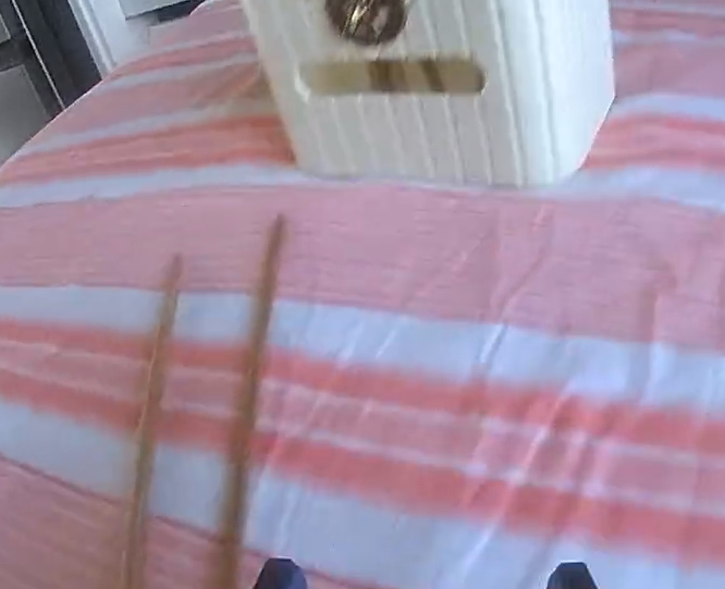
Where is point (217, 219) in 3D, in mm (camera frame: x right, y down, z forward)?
(-78, -41, 352)

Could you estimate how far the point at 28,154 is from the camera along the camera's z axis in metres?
0.551

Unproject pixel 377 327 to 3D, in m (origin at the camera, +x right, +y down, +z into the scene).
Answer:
(0.006, 0.012, 0.255)

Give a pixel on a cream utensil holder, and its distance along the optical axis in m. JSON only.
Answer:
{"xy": [434, 47], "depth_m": 0.270}

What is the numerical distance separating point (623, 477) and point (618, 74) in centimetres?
27.4

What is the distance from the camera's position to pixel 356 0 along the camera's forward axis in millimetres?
269

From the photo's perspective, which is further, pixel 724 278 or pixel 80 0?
pixel 80 0

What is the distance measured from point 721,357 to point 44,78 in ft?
3.453

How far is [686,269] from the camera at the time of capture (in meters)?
0.236

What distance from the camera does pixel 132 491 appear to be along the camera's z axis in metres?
0.224

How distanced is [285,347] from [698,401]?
152 mm

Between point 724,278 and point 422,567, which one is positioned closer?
point 422,567

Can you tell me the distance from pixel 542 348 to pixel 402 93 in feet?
0.454

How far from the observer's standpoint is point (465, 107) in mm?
285

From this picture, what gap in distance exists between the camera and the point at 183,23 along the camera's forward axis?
75.3 cm

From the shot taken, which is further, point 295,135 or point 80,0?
point 80,0

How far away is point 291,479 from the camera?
211 mm

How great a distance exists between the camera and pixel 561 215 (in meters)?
0.277
